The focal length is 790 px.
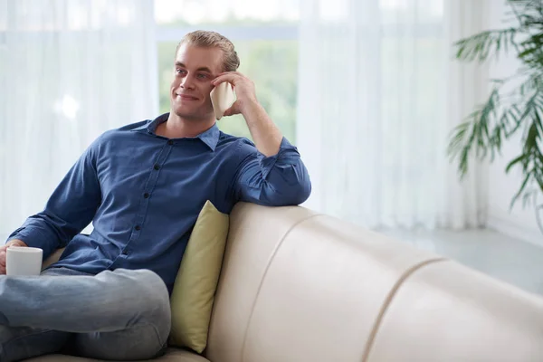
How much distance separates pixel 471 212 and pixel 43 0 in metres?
3.08

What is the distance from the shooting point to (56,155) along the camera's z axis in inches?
187

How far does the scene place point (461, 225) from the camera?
536 centimetres

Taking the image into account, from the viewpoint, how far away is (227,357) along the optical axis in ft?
6.55

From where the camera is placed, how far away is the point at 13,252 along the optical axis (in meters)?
1.96

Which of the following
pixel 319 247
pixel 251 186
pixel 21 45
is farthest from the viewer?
pixel 21 45

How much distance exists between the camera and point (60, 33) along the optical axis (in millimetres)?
4668

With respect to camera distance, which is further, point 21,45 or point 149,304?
point 21,45

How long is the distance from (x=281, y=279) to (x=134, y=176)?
0.66 m

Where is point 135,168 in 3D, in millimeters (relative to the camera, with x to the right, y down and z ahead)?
(-406, -36, 2355)

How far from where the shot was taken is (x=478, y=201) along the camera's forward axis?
5430 mm

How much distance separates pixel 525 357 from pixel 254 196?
107cm

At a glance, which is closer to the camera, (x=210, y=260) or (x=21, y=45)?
(x=210, y=260)

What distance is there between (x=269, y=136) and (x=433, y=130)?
330 cm

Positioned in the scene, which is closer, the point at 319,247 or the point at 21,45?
the point at 319,247

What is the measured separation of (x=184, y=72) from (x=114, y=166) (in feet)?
1.19

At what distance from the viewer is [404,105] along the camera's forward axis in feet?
17.3

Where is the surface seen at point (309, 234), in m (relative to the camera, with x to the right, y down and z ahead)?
(0.09, 0.13, 1.90)

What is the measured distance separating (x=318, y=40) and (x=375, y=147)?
2.64 ft

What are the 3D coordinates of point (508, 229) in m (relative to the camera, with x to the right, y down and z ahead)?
(1.55, 0.32, 5.18)

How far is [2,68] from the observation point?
15.2 ft

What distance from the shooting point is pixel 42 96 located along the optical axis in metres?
4.70

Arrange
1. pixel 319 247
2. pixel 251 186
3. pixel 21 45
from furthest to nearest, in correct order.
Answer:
pixel 21 45, pixel 251 186, pixel 319 247
